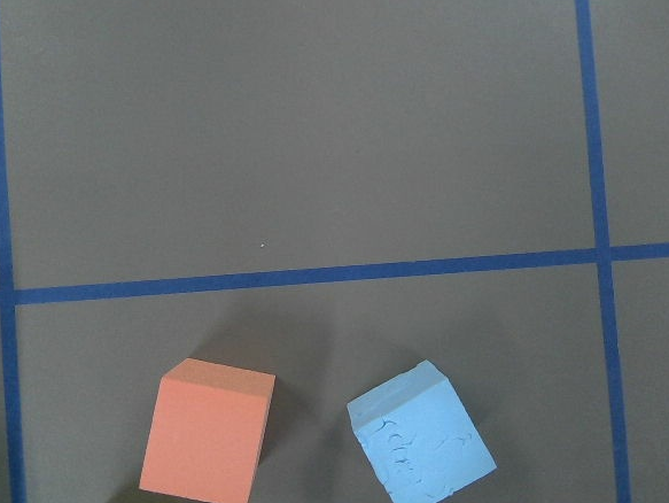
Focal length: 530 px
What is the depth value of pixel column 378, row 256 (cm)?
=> That's 36 centimeters.
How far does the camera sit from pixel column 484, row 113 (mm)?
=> Its depth is about 363 millimeters.
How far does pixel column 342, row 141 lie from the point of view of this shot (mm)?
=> 359 millimeters from the camera.
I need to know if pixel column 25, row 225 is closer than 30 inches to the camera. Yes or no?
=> Yes
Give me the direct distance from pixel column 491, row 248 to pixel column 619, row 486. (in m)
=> roughly 0.19 meters
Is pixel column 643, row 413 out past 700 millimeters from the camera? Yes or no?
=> No
